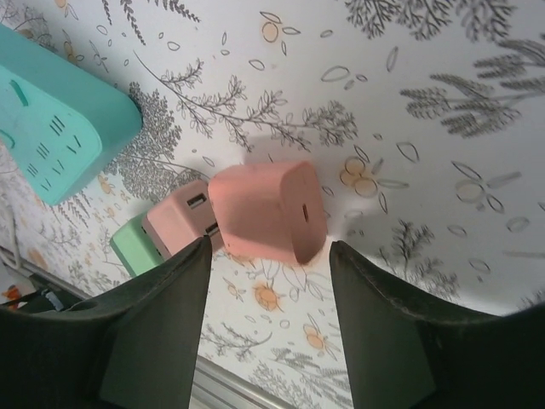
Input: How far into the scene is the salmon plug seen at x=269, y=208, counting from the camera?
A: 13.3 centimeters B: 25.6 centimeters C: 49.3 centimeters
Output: A
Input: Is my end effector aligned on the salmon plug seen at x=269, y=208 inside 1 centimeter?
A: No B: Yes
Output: A
